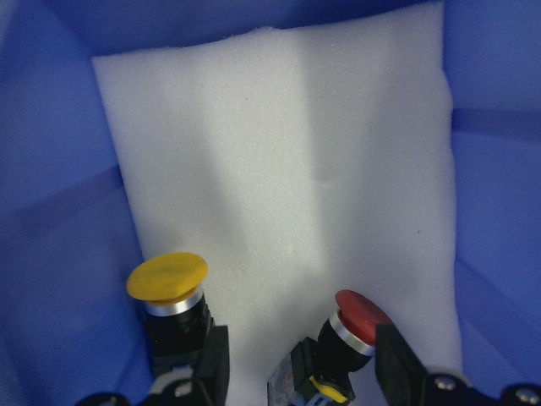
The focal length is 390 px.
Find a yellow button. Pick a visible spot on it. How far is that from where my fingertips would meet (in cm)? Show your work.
Where the fingertips would meet: pixel (301, 344), depth ≈ 16.0 cm
Yellow button: pixel (164, 278), depth ≈ 18.6 cm
Ahead = object depth − fingertip depth = 18.6 − 16.0 = 2.6 cm
Right of the fingertips ≈ -6.3 cm
Down from the fingertips ≈ -2.2 cm
Total distance = √(ahead² + right² + down²) = √(2.6² + (-6.3)² + (-2.2)²) = 7.2 cm
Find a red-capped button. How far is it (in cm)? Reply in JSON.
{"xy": [359, 315], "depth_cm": 20.1}
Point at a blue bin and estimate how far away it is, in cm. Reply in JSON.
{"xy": [72, 344], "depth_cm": 14.1}
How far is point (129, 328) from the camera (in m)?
0.187
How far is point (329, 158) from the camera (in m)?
0.207
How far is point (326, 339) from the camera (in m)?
0.202
